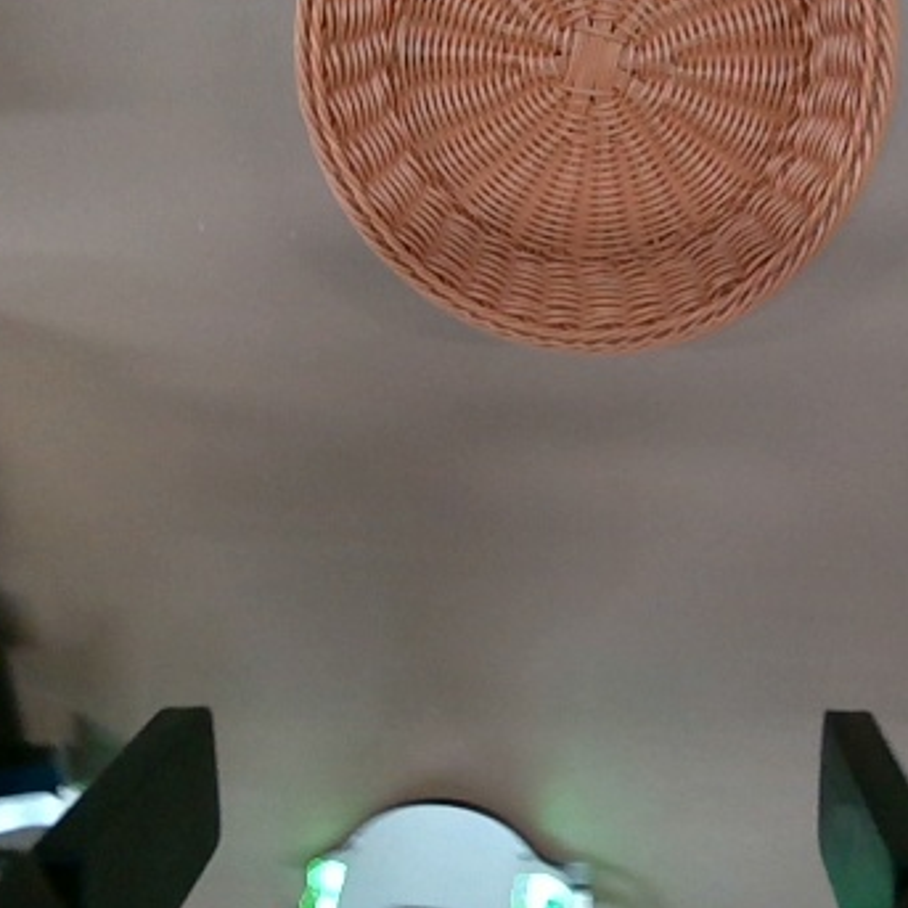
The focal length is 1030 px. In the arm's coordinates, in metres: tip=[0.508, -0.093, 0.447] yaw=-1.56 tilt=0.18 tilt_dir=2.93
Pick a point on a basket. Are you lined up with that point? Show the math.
Basket: pixel (599, 6)
Spot straight below the gripper: (607, 229)
Offset right in the picture ≈ -0.003 m
Offset up in the picture ≈ 0.116 m
Picture right, in the arm's axes = (cos(yaw), sin(yaw)) = (cos(-1.56), sin(-1.56)) = (0.011, -1.000)
Picture up, in the arm's axes = (-sin(yaw), cos(yaw)) = (1.000, 0.011)
Move = offset right * picture right + offset up * picture up = -0.003 * (0.011, -1.000) + 0.116 * (1.000, 0.011) = (0.116, 0.004) m
Target = tip + move = (0.508, -0.093) + (0.116, 0.004) = (0.624, -0.089) m
Distance to move = sqrt(0.116^2 + 0.004^2) = 0.116 m
Lined up (within 0.02 m)? 0.116 >= 0.02, so no
